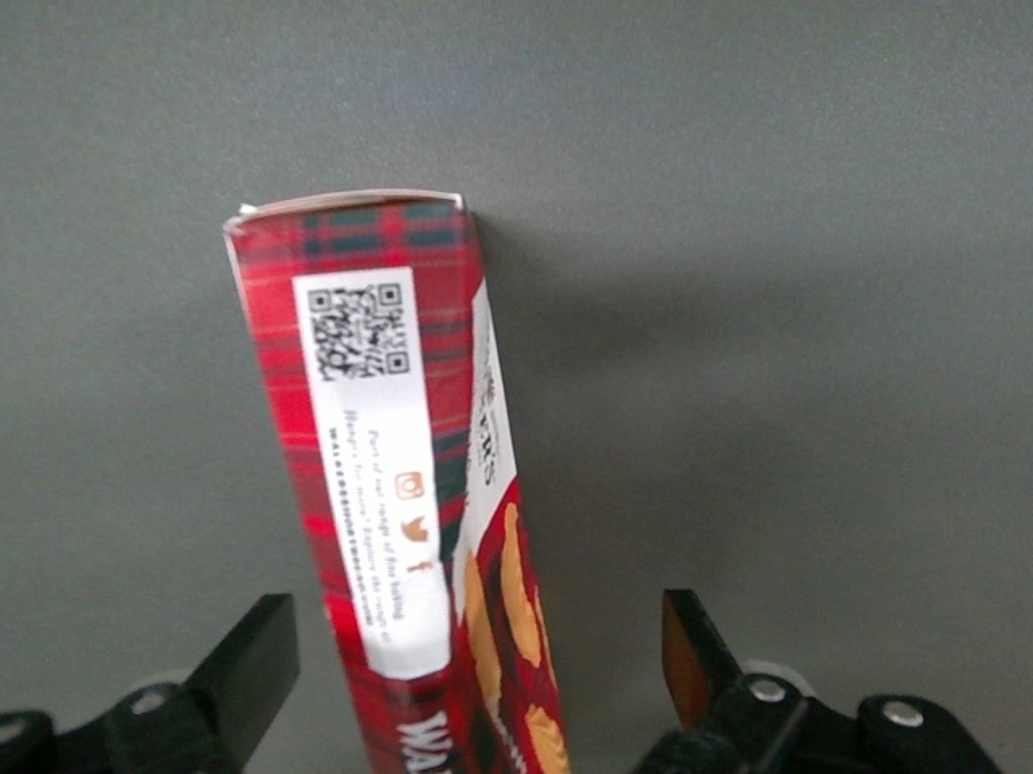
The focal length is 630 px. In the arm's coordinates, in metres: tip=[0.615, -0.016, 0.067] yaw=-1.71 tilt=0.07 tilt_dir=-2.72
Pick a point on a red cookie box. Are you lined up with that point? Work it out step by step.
Red cookie box: pixel (405, 516)
Going straight down, the gripper lands at: (474, 595)
Error right in the picture: about -0.009 m
Error up in the picture: about 0.043 m
Picture right, in the arm's axes = (cos(yaw), sin(yaw)) = (cos(-1.71), sin(-1.71)) = (-0.139, -0.990)
Picture up, in the arm's axes = (-sin(yaw), cos(yaw)) = (0.990, -0.139)
Move = error right * picture right + error up * picture up = -0.009 * (-0.139, -0.990) + 0.043 * (0.990, -0.139) = (0.044, 0.003) m
Target = tip + move = (0.615, -0.016) + (0.044, 0.003) = (0.659, -0.013) m
Distance to move = sqrt(0.044^2 + 0.003^2) = 0.044 m
Lined up (within 0.02 m)? 0.044 >= 0.02, so no
